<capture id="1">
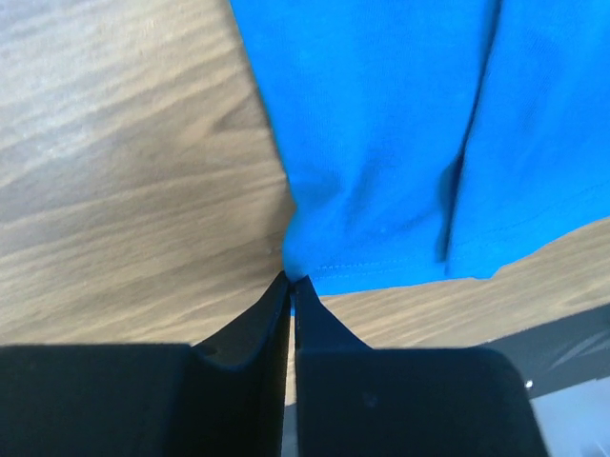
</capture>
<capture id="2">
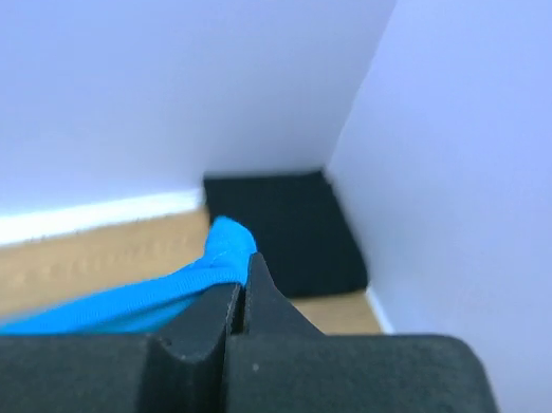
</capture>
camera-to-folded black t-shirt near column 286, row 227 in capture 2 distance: 698 mm
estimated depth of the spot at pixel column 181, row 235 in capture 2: 685 mm
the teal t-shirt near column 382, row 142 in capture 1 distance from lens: 118 mm
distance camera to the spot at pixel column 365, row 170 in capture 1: 124 mm
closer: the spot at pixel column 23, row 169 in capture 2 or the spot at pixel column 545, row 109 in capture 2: the spot at pixel column 545, row 109 in capture 2
